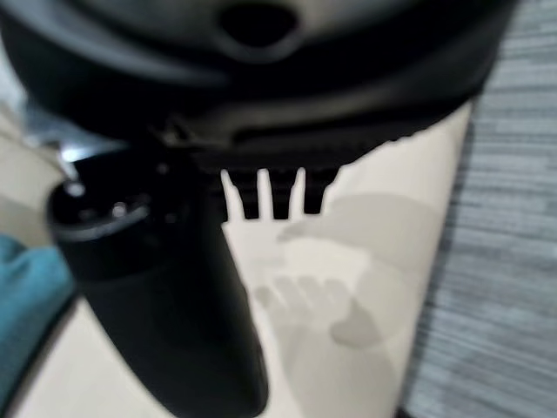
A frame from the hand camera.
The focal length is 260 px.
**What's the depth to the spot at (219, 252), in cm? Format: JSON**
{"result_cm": 8.5}

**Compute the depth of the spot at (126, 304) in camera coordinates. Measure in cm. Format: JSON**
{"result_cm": 7.1}

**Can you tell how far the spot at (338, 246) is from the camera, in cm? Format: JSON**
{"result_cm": 26.3}

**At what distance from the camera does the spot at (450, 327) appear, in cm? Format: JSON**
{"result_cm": 52.2}

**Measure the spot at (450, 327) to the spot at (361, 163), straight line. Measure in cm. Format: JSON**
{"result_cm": 43.9}

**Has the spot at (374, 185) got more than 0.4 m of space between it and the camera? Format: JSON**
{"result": false}

